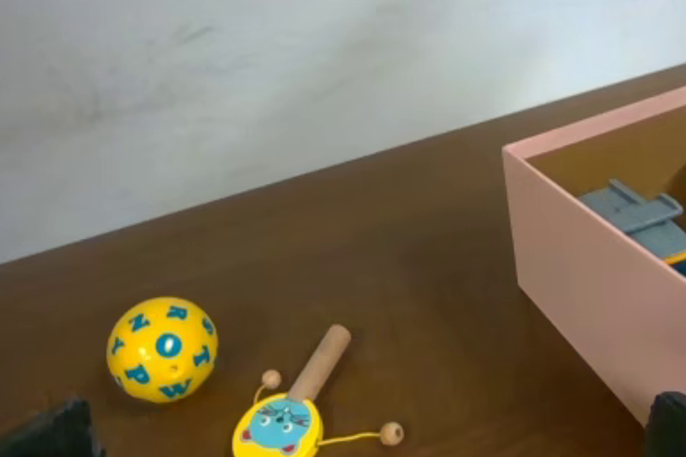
In standard image pixel coordinates, would the check x(the one-eyed yellow ball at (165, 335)) > x(the wooden handle) pass?
no
In the camera view, is neither 'the gripper is left of the one-eyed yellow ball' nor 'the one-eyed yellow ball is right of the gripper' false?
no
